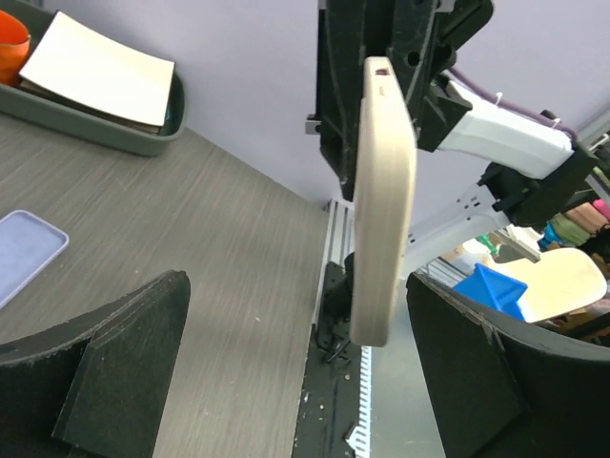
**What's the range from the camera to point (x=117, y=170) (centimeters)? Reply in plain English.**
The estimated depth of point (x=117, y=170) from the camera is 61.9cm.

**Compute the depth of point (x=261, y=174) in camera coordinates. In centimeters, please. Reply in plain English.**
Point (x=261, y=174) has a depth from the camera of 83.8cm.

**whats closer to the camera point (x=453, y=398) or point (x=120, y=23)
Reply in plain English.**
Of point (x=120, y=23) and point (x=453, y=398), the one nearer the lens is point (x=453, y=398).

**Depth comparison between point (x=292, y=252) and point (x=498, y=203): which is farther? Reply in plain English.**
Comparing point (x=292, y=252) with point (x=498, y=203), the object at greater depth is point (x=292, y=252).

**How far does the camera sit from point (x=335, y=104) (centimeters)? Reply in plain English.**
Point (x=335, y=104) sits 23.5cm from the camera.

